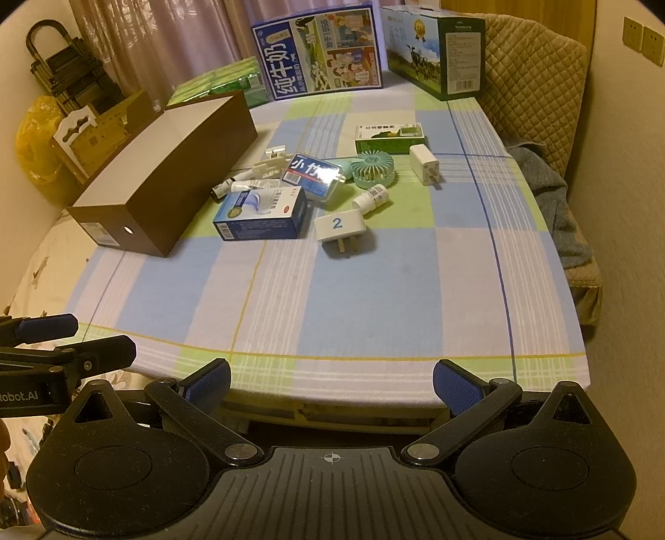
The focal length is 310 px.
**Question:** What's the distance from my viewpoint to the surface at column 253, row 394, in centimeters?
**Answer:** About 30.2 cm.

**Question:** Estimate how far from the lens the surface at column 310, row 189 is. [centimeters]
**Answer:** 41.5 cm from the camera.

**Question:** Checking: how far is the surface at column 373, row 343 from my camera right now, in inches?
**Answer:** It's about 12.2 in away.

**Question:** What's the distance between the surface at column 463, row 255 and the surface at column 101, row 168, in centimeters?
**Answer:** Close to 67.0 cm.

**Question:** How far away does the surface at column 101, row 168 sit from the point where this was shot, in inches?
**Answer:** Looks like 18.2 in.

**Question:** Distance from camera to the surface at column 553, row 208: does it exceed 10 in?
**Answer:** yes

